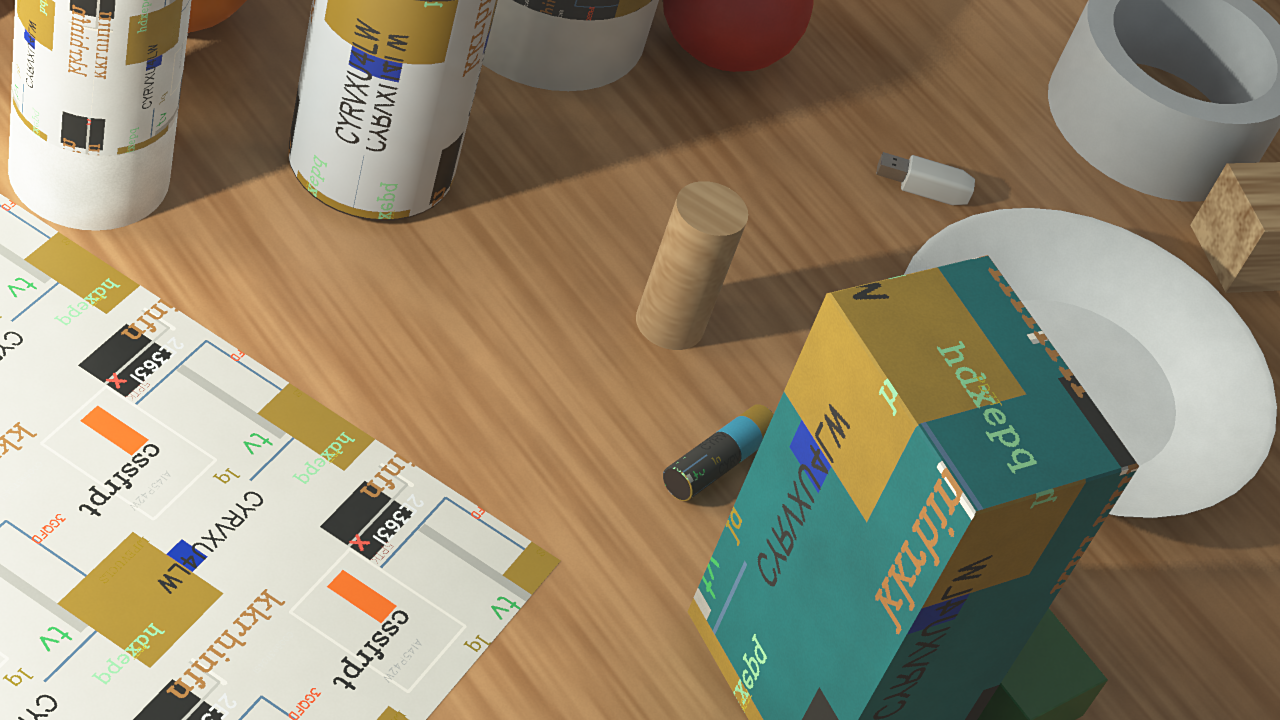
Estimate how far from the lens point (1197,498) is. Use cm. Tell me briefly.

It's 89.0 cm away.

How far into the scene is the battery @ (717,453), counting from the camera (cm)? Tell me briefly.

That's 85.8 cm.

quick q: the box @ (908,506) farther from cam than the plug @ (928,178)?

no

